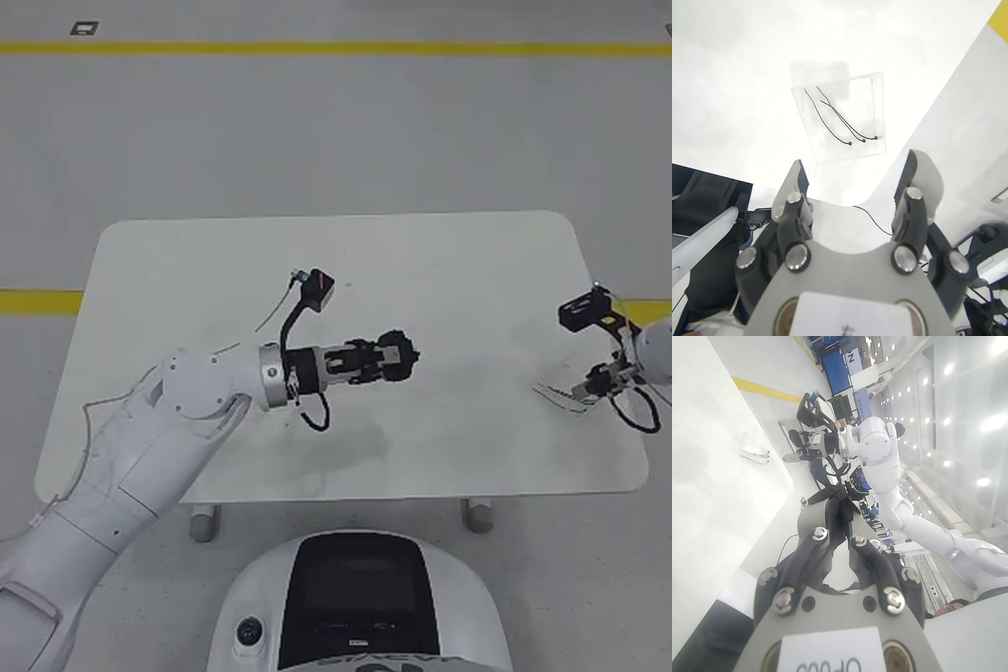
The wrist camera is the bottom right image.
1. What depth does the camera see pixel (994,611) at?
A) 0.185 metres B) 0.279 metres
B) 0.279 metres
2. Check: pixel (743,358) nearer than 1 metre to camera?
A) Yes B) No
B) No
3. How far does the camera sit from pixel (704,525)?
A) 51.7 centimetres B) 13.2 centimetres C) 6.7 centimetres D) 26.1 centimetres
D) 26.1 centimetres
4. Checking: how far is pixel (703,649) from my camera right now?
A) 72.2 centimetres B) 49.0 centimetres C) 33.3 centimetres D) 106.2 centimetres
B) 49.0 centimetres
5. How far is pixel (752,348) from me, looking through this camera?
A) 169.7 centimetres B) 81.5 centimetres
A) 169.7 centimetres
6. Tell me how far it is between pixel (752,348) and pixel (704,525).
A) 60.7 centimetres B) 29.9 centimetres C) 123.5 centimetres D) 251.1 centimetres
D) 251.1 centimetres
